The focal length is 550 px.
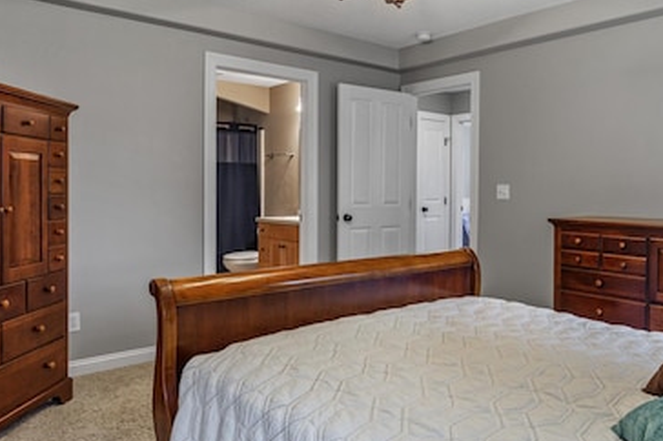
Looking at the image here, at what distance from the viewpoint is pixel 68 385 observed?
11.0 ft

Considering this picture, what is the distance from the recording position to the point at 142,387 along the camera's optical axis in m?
3.52

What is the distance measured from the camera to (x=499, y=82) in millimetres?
4222

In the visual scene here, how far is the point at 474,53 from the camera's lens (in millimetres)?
4324

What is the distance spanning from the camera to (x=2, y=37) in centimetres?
344

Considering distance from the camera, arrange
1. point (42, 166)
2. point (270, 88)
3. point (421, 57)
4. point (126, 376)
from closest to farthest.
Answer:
point (42, 166) < point (126, 376) < point (421, 57) < point (270, 88)

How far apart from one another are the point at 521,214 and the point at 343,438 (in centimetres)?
329

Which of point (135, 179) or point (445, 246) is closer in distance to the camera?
point (135, 179)

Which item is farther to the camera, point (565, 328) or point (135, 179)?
point (135, 179)

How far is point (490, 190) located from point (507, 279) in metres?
0.73

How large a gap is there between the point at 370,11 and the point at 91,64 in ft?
6.17

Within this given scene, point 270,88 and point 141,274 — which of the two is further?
point 270,88

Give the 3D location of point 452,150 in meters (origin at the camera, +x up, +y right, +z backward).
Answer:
(0.85, 1.48, -6.48)

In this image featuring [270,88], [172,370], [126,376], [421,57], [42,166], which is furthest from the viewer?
[270,88]

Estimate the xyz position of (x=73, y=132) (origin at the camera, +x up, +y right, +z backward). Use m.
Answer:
(0.56, -1.55, -3.66)

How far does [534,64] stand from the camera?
3.95 m

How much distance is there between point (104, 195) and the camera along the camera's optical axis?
3.80 meters

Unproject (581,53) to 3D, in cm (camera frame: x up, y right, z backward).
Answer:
(118, 178, -364)

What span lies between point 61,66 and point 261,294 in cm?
239

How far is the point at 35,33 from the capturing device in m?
3.53

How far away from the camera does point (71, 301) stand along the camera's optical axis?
373 centimetres

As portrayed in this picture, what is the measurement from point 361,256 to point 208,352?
2950 millimetres

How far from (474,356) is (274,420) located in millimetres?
627
